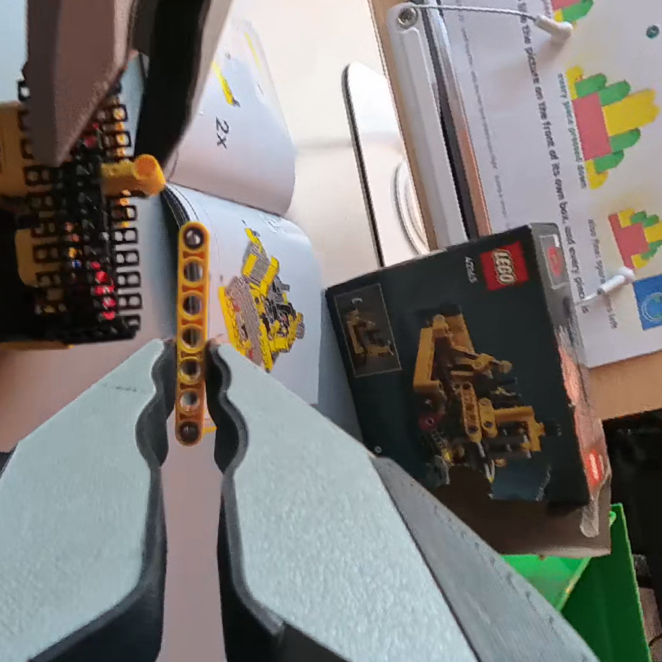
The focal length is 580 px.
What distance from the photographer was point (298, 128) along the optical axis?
401 mm

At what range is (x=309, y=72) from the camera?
430 millimetres

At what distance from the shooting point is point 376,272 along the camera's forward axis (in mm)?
366

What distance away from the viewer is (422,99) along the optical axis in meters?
0.387

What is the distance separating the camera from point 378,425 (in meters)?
0.380

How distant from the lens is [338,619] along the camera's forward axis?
0.223ft

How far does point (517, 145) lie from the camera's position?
406 millimetres

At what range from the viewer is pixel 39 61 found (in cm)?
11.5
